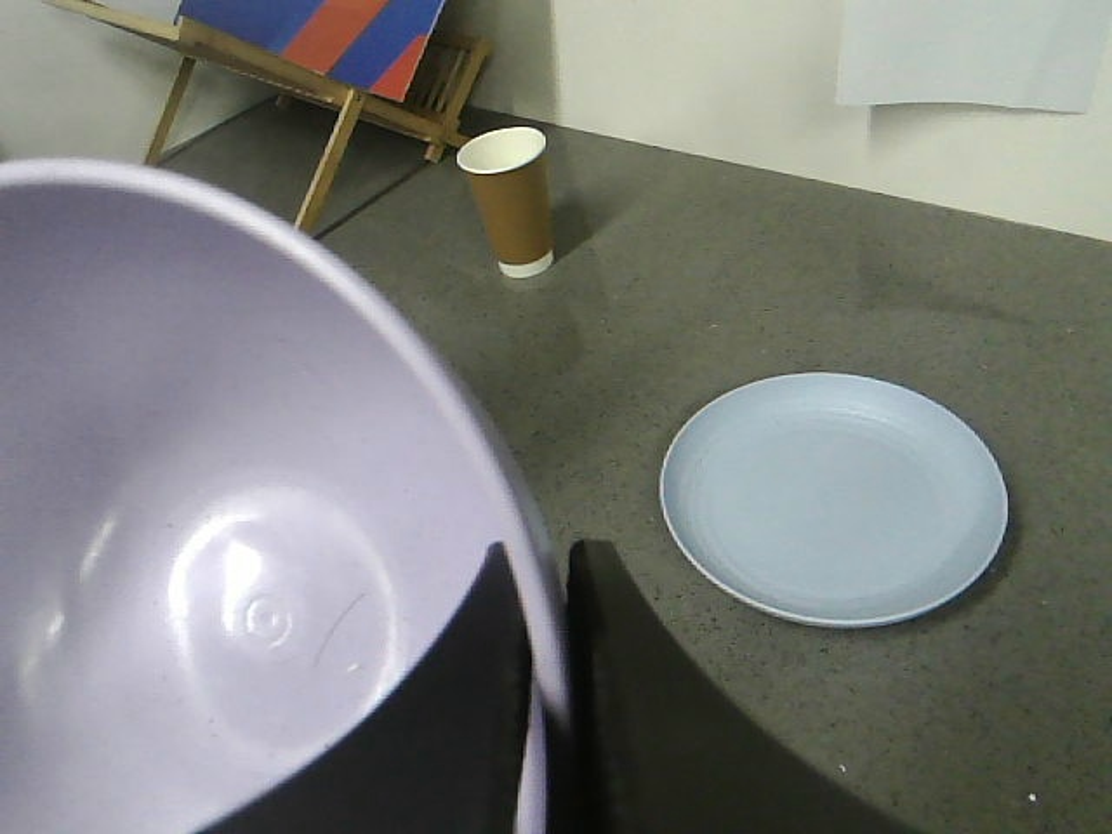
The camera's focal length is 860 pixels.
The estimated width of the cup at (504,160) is 68 millimetres.
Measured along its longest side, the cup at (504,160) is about 146 millimetres.
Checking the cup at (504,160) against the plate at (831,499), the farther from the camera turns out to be the cup.
